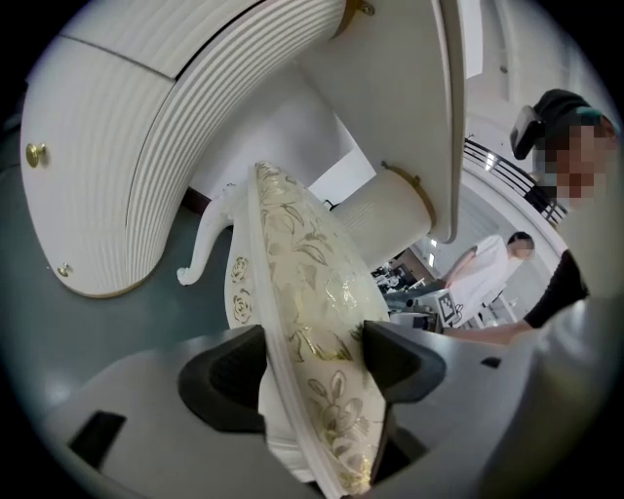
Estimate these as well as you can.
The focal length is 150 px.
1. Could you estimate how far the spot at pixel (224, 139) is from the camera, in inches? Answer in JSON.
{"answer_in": 22.0}
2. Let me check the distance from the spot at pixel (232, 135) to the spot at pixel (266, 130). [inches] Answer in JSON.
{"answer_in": 6.8}
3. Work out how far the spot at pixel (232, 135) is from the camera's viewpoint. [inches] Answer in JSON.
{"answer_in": 22.0}
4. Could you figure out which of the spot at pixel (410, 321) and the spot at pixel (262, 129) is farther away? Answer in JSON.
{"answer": "spot at pixel (262, 129)"}
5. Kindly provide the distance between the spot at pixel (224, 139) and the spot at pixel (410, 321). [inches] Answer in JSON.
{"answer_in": 38.1}
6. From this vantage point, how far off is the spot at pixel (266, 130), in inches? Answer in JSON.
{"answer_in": 23.4}
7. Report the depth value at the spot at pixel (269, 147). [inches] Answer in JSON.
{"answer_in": 26.2}
